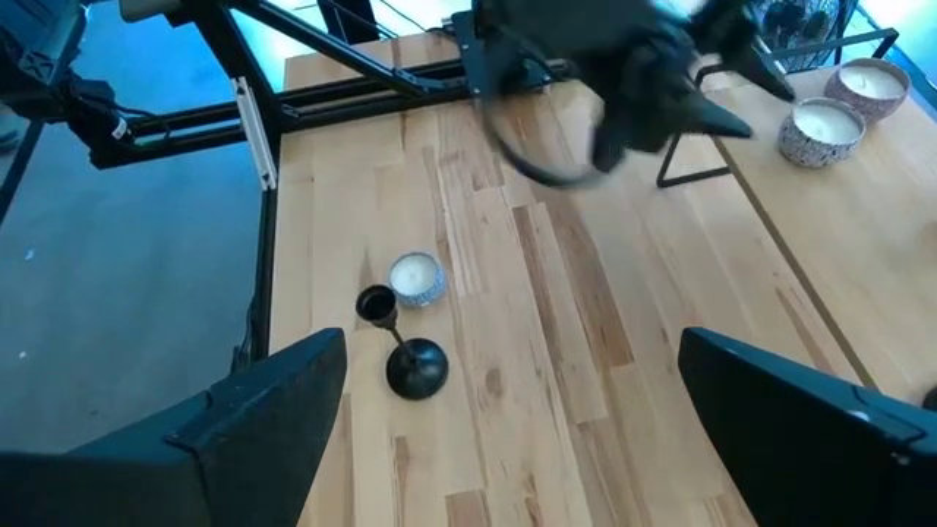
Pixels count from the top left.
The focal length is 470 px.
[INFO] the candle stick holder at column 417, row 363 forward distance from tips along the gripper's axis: 34.5 cm.
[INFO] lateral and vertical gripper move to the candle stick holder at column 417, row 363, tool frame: 7.7 cm to the left and 22.3 cm down.
